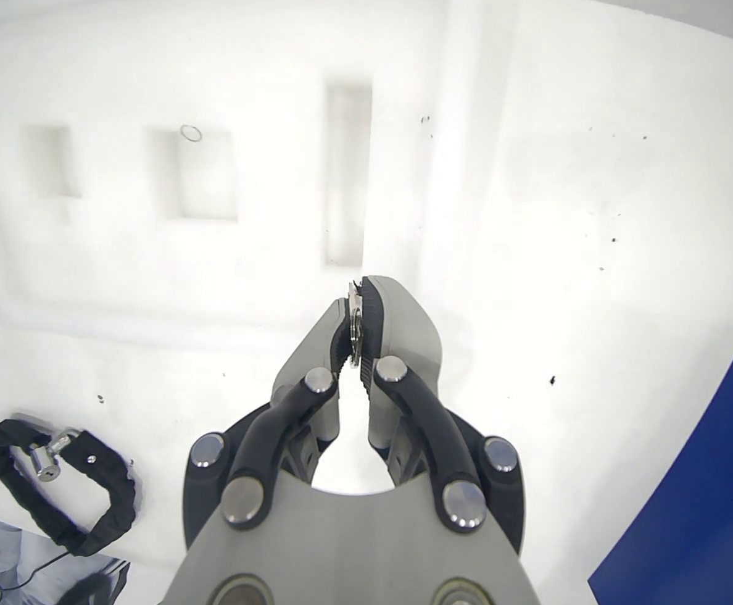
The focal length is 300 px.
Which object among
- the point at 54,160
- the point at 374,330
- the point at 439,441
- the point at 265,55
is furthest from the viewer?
the point at 54,160

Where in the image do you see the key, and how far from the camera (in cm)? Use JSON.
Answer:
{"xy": [353, 334], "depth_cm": 11.7}

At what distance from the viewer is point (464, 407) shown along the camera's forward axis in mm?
239

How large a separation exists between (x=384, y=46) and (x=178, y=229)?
14.5 cm

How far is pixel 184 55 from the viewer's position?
131 mm

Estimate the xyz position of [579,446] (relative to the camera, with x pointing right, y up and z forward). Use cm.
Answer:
(18.5, -12.5, 24.7)

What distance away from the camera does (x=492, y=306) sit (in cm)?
20.7

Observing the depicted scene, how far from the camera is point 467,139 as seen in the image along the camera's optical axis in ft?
0.556

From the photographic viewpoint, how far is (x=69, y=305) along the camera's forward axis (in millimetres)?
179

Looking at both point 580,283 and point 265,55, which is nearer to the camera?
point 265,55

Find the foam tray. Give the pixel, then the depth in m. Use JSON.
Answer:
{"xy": [101, 261], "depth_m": 0.172}

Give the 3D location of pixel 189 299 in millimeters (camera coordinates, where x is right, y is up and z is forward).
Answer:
(-110, 2, 177)

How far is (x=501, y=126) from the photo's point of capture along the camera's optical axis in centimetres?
16.6

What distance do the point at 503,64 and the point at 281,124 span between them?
0.418 feet

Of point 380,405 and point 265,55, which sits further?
point 265,55

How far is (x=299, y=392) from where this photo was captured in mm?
82

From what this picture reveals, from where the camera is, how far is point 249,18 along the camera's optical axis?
0.123 metres

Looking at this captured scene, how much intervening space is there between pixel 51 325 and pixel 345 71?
244 mm

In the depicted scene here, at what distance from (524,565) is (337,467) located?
0.846 feet
